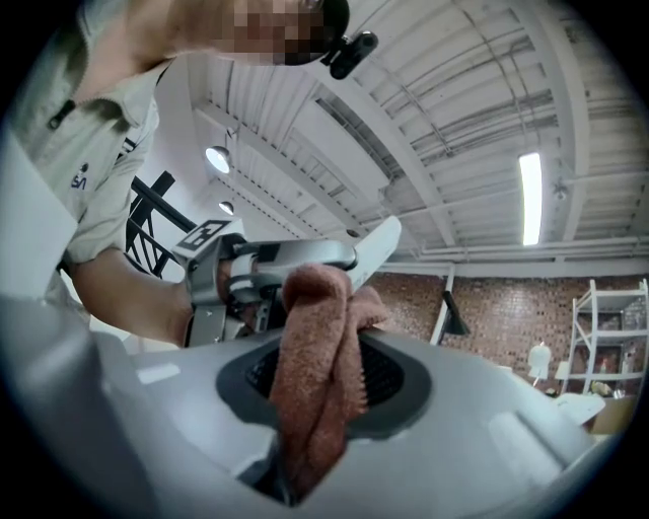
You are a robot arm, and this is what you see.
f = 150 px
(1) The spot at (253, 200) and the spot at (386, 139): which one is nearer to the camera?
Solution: The spot at (386, 139).
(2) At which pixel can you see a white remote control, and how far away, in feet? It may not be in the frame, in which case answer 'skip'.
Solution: skip
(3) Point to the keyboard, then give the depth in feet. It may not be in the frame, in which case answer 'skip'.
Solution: skip
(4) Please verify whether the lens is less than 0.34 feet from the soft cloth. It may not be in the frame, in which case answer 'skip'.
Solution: Yes.
